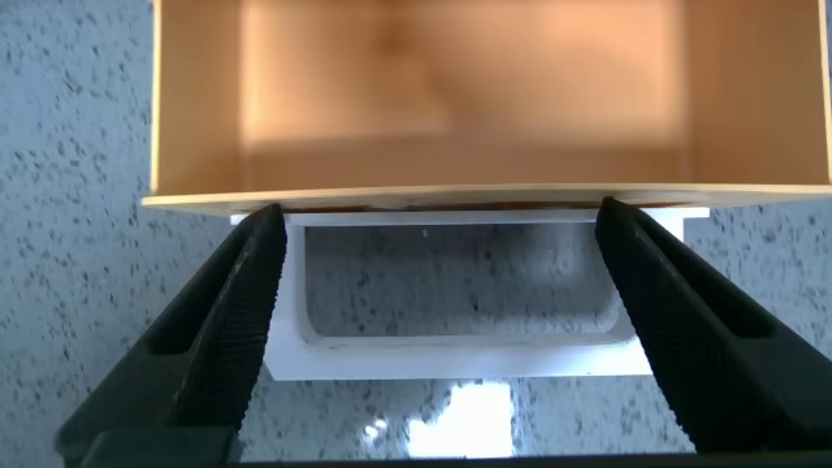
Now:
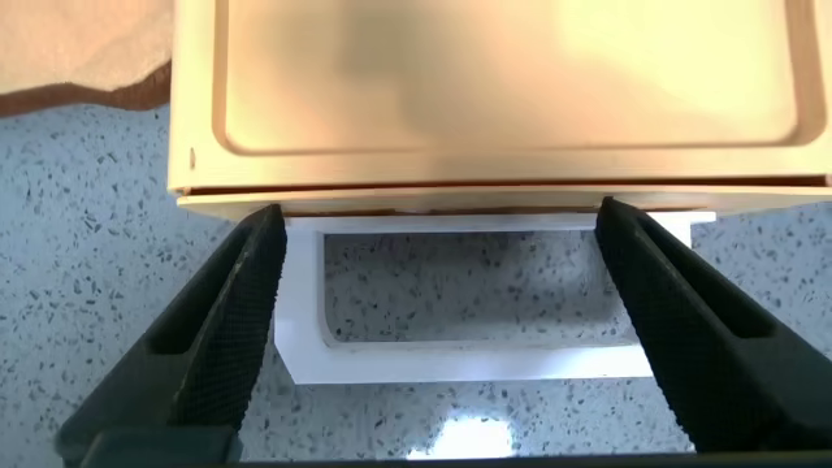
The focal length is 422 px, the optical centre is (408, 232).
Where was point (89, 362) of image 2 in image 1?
[75, 221]
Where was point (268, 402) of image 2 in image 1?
hidden
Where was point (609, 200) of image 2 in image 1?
on the gripper
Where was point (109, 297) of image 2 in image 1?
[93, 158]
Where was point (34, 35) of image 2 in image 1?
out of view
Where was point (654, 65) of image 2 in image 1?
out of view
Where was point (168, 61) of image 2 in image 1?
out of view
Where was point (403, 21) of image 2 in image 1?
out of view
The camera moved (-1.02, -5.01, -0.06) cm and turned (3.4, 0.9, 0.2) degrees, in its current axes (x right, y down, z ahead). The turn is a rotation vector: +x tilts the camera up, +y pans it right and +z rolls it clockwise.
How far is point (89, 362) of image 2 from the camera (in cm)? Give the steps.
Same point in image 1: (75, 221)
Lens distortion: small
With the camera's turn undone = (75, 221) rotated by (-3.4, -0.9, -0.2) degrees = (64, 247)
Shift in y = 247 − 362 = -115 px
Pixels from centre = 247 − 232 = 15 px
Depth = (focal length × move down − pixels from centre × move ahead) ÷ shift = (422 × (-5.01) − 15 × (-0.06)) ÷ (-115) = (-2114.22 − (-0.9)) ÷ (-115) = -2113.32 ÷ (-115) = 18.4 cm
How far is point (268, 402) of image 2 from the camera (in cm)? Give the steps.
Same point in image 1: hidden, so can't triangulate
Estimated depth ≈ 18.2 cm
